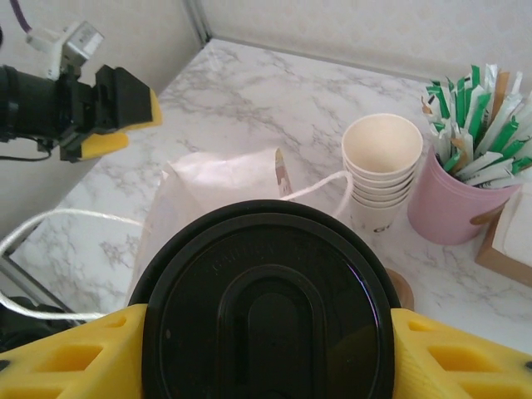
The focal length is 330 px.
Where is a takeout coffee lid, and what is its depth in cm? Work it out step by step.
Pixel: (268, 298)
Opposite edges: (131, 299), (397, 299)
Size in pixels = 397 − 131 = 266 px
Actual size ≈ 7.6 cm
Distance from the camera = focal length × actual size / size in pixels = 330 × 7.6 / 266 = 9.4 cm
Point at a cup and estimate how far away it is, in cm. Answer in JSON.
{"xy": [450, 211], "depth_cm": 41.4}
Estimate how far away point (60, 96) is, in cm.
30.3
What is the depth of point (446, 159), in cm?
37.9
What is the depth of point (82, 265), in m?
0.594
